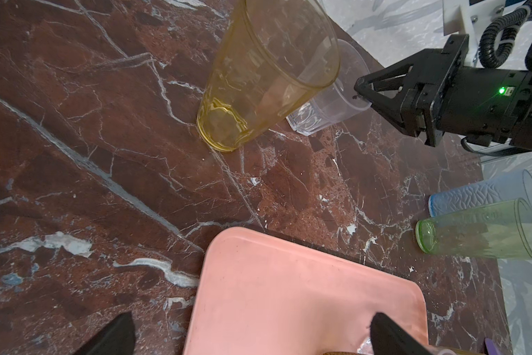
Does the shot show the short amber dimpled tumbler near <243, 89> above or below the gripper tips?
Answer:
Above
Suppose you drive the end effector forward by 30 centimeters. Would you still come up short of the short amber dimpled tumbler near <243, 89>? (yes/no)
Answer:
No
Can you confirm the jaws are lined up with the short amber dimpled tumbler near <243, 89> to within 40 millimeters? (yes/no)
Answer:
No
